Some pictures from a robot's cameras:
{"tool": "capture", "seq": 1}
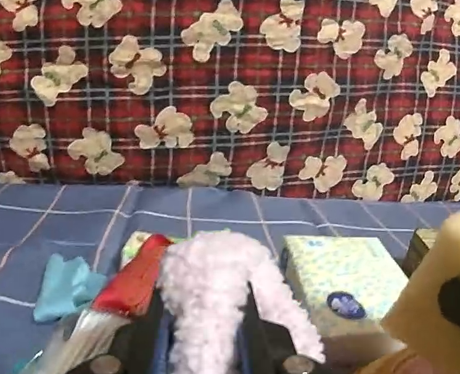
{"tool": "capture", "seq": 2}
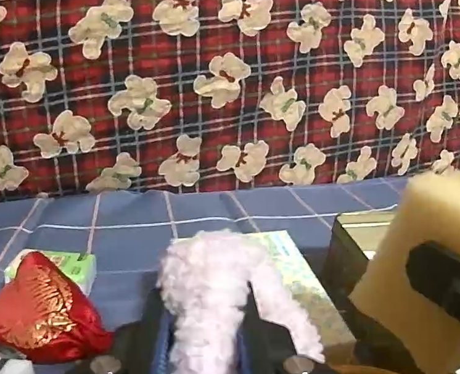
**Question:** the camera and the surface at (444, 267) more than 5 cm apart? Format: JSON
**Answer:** {"value": true}

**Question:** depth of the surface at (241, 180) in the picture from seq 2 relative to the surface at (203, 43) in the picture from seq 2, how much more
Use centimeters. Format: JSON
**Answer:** {"value_cm": 10.0}

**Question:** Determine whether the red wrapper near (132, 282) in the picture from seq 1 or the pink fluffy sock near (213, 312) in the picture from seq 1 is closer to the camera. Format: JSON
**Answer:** {"value": "pink fluffy sock"}

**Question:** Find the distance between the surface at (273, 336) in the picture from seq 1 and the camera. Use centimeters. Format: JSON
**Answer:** {"value_cm": 9.1}

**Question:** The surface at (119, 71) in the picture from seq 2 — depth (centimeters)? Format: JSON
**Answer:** {"value_cm": 42.3}

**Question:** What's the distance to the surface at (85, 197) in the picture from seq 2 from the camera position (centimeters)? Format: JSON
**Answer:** {"value_cm": 45.9}

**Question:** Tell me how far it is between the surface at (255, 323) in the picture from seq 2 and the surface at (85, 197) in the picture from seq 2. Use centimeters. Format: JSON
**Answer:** {"value_cm": 41.3}

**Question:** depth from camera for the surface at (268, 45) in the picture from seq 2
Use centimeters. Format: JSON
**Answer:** {"value_cm": 47.3}

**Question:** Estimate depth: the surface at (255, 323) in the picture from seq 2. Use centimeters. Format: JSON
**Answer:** {"value_cm": 9.4}

